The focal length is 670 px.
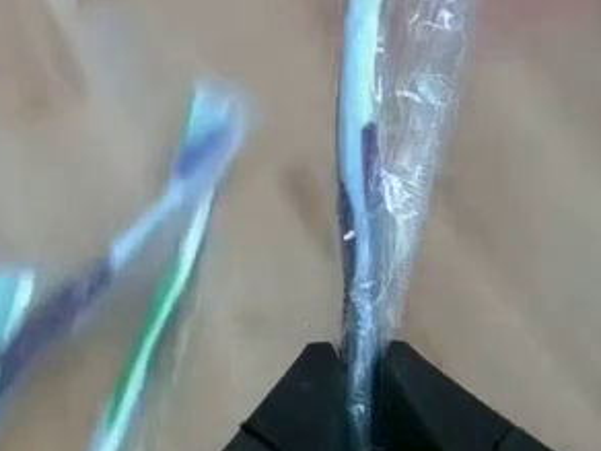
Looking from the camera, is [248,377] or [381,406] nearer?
[381,406]

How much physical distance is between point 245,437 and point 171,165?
0.638ft

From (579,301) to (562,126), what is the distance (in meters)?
0.067

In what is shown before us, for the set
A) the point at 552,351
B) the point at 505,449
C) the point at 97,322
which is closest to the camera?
the point at 505,449

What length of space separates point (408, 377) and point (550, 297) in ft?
0.441

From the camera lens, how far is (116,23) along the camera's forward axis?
30.1 cm

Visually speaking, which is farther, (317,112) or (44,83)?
(44,83)

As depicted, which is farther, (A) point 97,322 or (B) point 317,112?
(B) point 317,112

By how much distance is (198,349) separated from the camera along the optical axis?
0.719 ft

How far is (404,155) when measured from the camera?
0.104 metres

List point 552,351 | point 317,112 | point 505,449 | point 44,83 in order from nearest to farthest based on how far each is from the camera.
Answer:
point 505,449
point 552,351
point 317,112
point 44,83

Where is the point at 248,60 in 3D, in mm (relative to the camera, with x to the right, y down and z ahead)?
(-21, -66, 277)

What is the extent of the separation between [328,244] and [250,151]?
0.050 metres

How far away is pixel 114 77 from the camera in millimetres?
285

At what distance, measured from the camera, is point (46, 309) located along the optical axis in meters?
0.233

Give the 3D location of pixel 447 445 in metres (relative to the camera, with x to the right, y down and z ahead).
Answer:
(0.016, 0.023, 0.069)

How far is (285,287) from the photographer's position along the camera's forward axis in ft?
0.739

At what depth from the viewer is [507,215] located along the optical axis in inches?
8.86

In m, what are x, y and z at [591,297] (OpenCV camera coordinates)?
(0.090, 0.022, 0.206)

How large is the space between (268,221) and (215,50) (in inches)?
3.41

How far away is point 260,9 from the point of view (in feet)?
0.954

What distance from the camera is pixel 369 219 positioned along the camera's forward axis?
4.02 inches

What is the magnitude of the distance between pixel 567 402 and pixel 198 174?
0.148 meters
